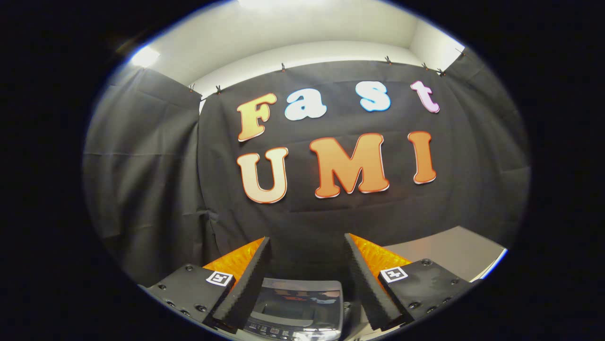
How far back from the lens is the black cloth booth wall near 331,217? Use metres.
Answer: 0.709 m.
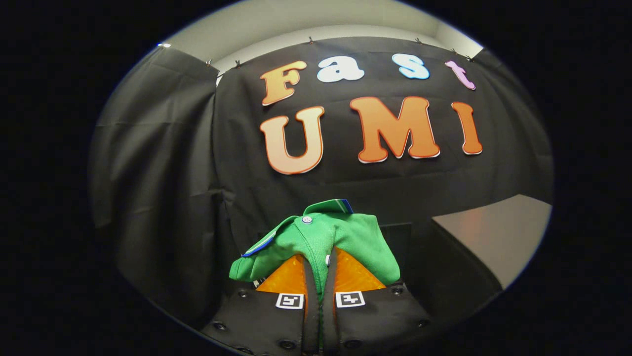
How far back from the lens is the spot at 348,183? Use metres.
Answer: 0.641 m.
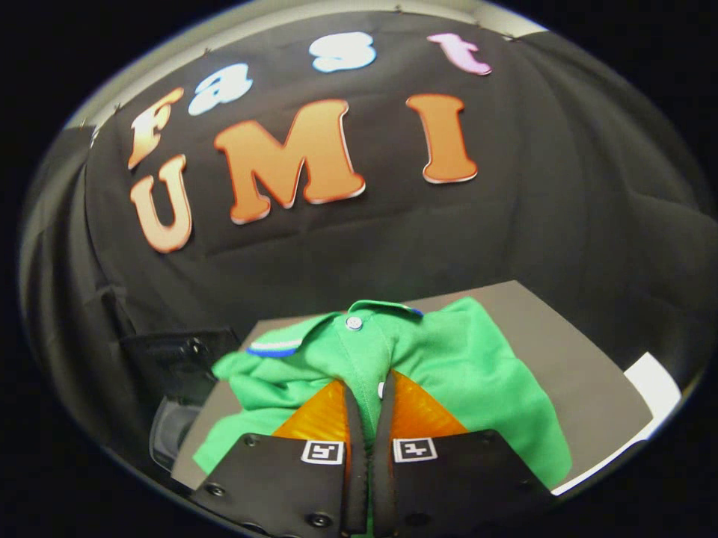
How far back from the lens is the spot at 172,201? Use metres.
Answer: 0.561 m.
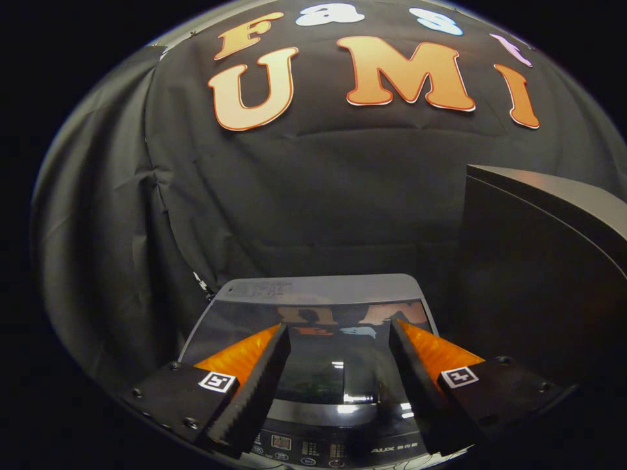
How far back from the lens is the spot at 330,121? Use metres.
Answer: 0.474 m.
